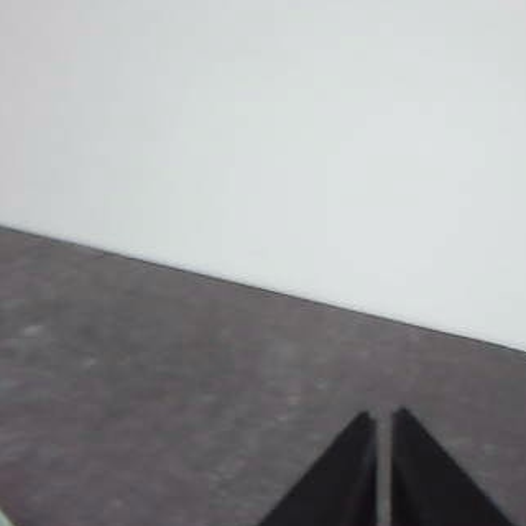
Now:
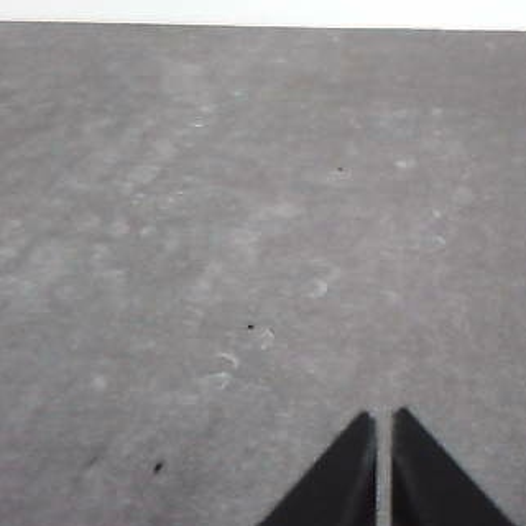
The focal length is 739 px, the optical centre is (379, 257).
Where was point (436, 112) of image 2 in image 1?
[488, 449]
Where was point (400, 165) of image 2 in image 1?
hidden
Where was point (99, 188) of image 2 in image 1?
[191, 476]
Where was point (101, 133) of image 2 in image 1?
[202, 411]
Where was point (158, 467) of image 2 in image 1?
out of view
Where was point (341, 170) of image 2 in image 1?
hidden
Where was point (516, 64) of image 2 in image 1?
out of view
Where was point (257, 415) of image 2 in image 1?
out of view
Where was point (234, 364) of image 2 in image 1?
out of view
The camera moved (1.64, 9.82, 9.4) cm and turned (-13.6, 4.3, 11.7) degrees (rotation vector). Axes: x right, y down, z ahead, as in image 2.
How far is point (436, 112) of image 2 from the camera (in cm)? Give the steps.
Same point in image 1: (488, 449)
Lens distortion: small
With the camera's turn undone = (488, 449) rotated by (13.6, -4.3, -11.7) degrees = (447, 250)
Parallax in y = 250 - 112 = 138 px
Pixels from centre = 250 - 257 = -7 px
Depth = (focal length * move down - pixels from centre * move ahead) / parallax = (739 * 9.82 - (-7) * 9.4) / 138 = (7256.98 - (-65.8)) / 138 = 7322.78 / 138 = 53.1 cm
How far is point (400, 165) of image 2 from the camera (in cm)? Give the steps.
Same point in image 1: hidden, so can't triangulate
Depth by eye: about 46.5 cm
